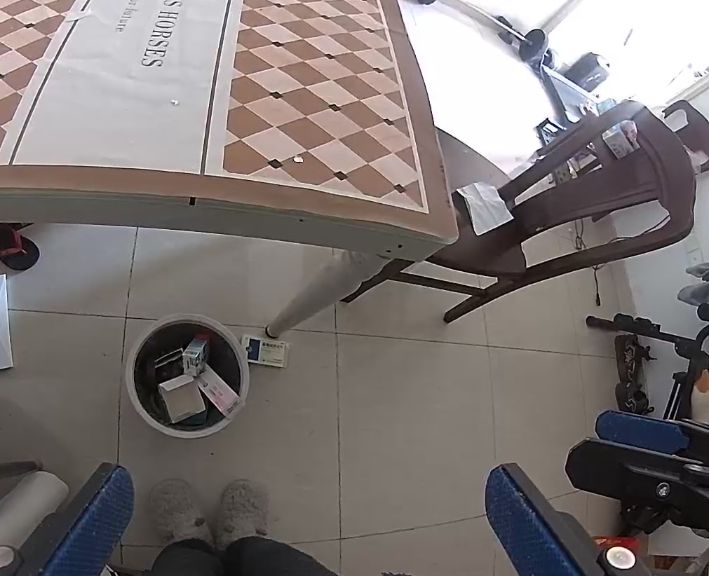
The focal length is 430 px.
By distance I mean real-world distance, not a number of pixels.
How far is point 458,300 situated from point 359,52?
3.328 feet

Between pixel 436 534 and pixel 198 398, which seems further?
pixel 436 534

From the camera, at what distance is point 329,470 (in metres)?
1.071

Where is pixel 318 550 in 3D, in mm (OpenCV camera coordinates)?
(-80, 686, 978)

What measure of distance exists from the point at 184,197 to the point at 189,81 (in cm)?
16.7

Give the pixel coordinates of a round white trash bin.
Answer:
(147, 398)

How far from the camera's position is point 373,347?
1.257m

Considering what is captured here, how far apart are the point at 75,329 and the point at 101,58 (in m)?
0.749

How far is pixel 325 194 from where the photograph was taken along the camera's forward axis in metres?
0.455

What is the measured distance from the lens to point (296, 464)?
1039 millimetres

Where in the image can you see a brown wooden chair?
[570,216]

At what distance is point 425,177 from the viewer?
535 mm

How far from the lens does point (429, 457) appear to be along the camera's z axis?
3.962ft

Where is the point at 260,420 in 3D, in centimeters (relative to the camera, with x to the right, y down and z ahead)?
(-23.7, 33.7, 104.0)

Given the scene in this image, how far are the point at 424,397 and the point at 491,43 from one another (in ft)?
8.262

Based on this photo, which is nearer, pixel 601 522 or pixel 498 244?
pixel 498 244

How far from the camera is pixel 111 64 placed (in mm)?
404

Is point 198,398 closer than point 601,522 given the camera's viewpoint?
Yes

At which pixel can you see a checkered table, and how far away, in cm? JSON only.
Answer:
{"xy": [135, 76], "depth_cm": 41.1}

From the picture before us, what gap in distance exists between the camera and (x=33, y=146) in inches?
13.07

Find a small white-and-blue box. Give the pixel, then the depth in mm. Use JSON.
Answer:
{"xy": [265, 352], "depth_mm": 1105}
